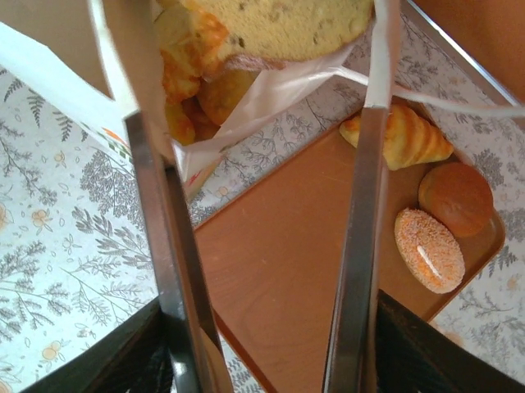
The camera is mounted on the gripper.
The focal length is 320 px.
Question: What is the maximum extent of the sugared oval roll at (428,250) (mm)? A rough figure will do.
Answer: 111 mm.

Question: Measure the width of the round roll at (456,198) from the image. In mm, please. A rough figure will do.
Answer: It's about 94 mm across.

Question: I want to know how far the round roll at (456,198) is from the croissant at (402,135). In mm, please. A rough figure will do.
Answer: Somewhere around 102 mm.

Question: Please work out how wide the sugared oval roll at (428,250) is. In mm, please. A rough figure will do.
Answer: About 62 mm.

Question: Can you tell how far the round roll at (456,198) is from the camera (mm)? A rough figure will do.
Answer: It's about 380 mm away.

